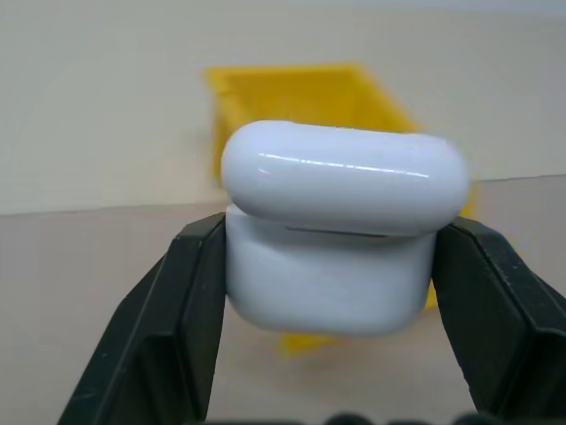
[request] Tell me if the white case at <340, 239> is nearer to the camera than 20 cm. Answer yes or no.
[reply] Yes.
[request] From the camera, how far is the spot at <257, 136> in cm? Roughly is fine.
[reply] 8
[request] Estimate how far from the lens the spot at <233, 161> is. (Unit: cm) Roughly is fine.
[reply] 8
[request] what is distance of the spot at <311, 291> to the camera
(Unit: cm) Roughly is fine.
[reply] 8
